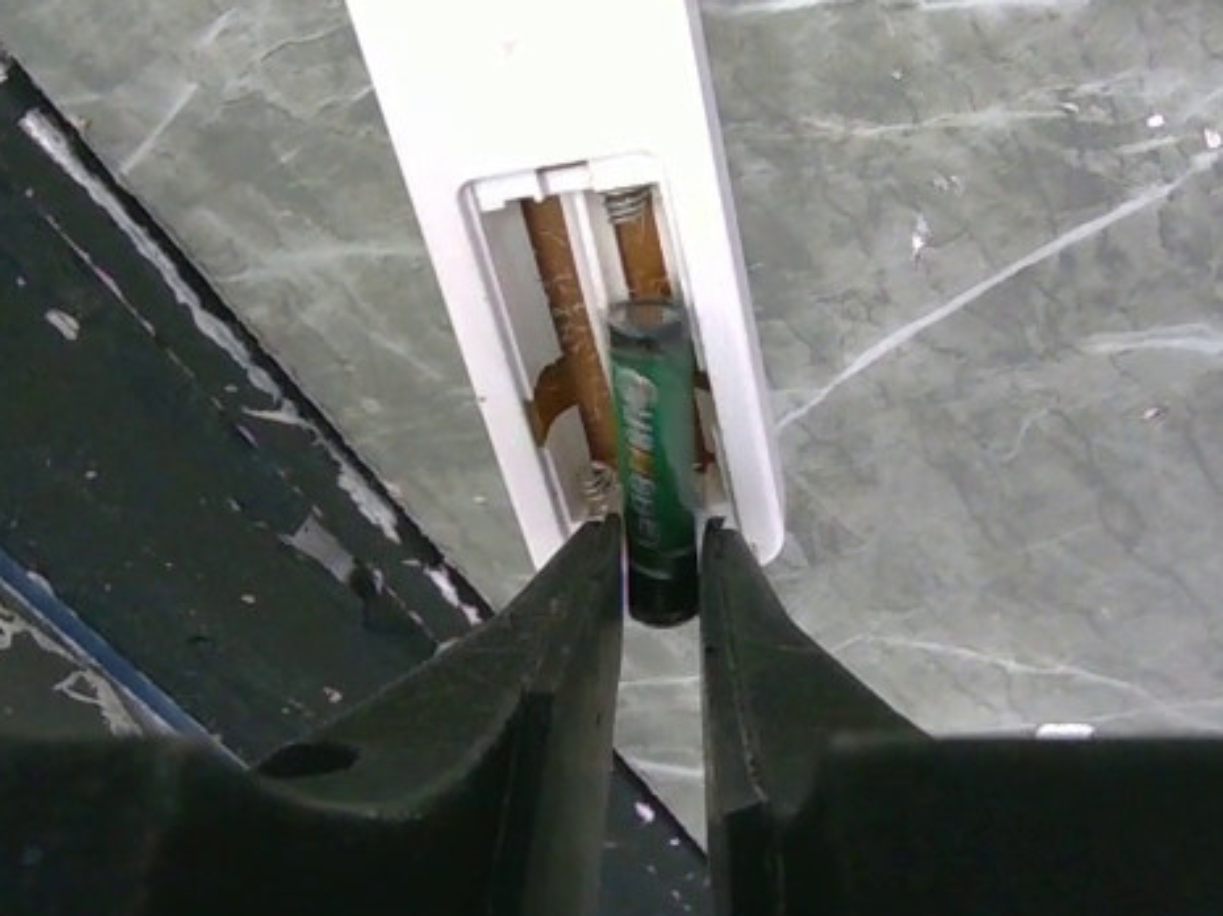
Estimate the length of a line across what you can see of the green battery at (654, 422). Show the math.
Actual size ≈ 4.2 cm
Endpoints: (648, 298), (665, 624)
Size in pixels = √((665 - 648)² + (624 - 298)²) = 326 px
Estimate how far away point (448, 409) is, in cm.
16.9
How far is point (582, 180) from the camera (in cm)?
13.1
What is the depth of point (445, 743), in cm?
7.7
